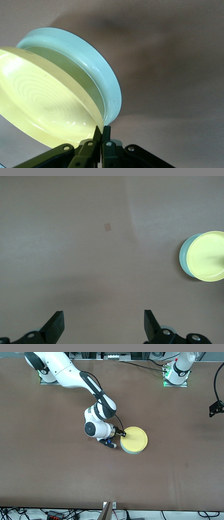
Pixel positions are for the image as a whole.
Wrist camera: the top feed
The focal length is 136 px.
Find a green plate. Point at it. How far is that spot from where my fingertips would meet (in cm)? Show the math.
Where the fingertips would meet: pixel (103, 133), depth ~ 16.4 cm
Green plate: pixel (88, 59), depth ~ 14.6 cm
Forward = object depth - fingertip depth = 14.6 - 16.4 = -1.8 cm
Right of the fingertips ~ -1.6 cm
Down from the fingertips ~ -8.7 cm
Straight-line distance = sqrt(forward**2 + right**2 + down**2) = sqrt((-1.8)**2 + (-1.6)**2 + (-8.7)**2) = 9.0 cm
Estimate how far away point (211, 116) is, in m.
0.15
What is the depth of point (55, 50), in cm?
14.3
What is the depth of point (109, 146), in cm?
11.3
